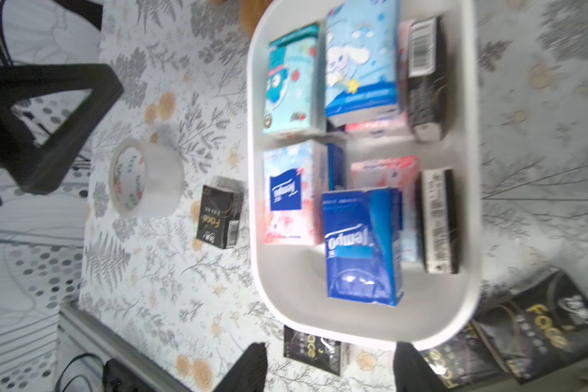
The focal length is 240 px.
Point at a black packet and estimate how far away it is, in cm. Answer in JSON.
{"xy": [547, 329], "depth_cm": 15.3}
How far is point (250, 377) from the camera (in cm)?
7.8
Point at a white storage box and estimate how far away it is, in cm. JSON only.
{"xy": [433, 311], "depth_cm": 15.7}
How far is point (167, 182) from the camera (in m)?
0.321
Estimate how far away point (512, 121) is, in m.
0.179
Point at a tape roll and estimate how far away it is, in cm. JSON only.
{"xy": [146, 169], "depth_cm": 30.1}
